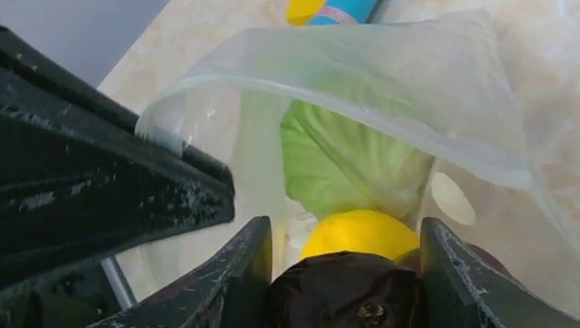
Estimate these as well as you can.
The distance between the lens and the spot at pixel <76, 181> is 14.4 cm.
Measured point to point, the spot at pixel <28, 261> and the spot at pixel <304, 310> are 7.8 cm apart.
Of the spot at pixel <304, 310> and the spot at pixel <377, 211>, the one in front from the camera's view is the spot at pixel <304, 310>.
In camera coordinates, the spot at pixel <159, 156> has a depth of 15.0 cm.
